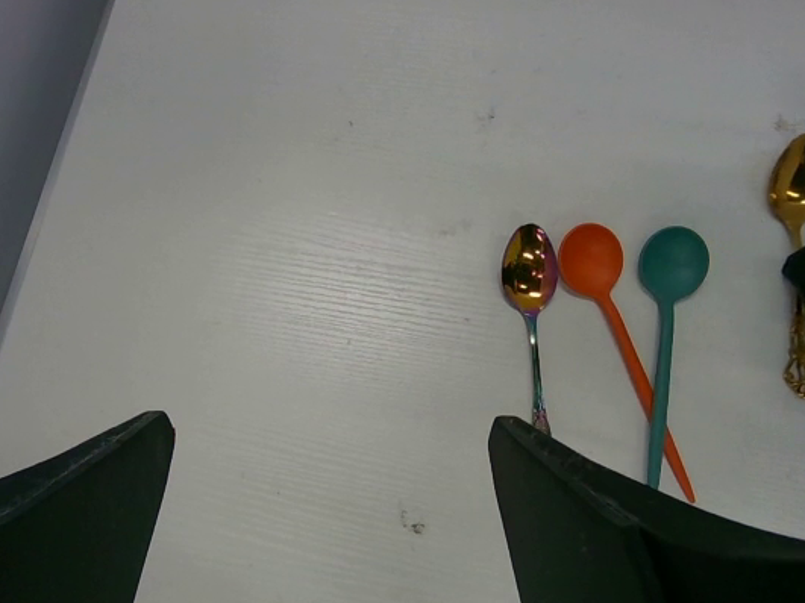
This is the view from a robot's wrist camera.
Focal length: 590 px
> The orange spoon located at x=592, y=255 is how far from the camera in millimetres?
355
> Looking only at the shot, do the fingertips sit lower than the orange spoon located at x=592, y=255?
yes
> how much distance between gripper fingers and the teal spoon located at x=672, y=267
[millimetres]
293
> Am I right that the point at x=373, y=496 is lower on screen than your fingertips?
yes
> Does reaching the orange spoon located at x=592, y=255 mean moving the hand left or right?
right
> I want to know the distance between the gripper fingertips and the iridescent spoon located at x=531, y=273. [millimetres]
240
